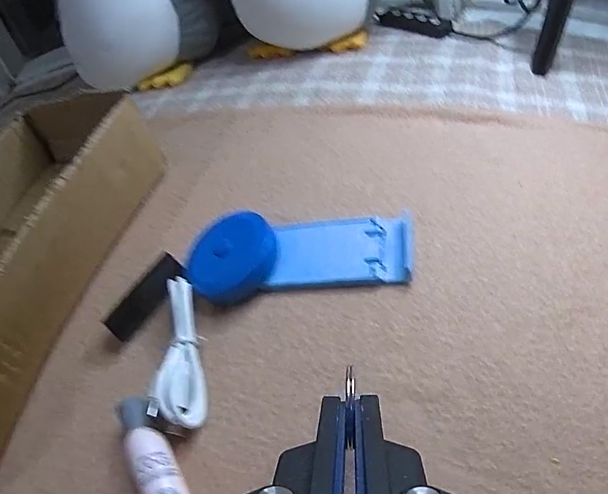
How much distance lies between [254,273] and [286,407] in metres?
0.064

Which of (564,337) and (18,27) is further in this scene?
(18,27)

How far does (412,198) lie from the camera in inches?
9.09

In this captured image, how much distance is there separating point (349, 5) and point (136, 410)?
0.317 metres

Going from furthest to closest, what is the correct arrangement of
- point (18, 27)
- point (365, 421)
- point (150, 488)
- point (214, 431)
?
1. point (18, 27)
2. point (214, 431)
3. point (150, 488)
4. point (365, 421)

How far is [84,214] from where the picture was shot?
239 mm

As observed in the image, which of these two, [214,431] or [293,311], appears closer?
[214,431]

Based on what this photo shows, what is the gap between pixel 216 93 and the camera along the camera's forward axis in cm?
36.2

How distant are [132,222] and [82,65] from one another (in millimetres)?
241

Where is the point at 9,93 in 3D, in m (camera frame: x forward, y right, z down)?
(0.613, -0.505, -0.271)

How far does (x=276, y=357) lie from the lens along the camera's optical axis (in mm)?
195

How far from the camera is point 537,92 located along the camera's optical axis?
267mm

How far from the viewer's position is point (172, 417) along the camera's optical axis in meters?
0.172

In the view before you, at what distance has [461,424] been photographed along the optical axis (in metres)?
0.155

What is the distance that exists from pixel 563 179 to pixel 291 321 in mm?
163

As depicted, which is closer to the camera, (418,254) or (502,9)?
(418,254)

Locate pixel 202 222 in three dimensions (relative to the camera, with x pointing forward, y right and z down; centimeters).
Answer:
(26.2, -6.0, -1.5)

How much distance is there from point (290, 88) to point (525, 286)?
0.768 ft

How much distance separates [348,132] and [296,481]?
231 mm

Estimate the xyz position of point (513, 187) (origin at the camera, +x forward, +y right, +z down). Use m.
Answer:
(0.219, 0.110, -0.034)

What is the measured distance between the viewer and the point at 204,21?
378 mm

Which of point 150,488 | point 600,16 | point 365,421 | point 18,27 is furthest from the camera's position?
point 18,27

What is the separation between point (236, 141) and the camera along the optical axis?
303mm
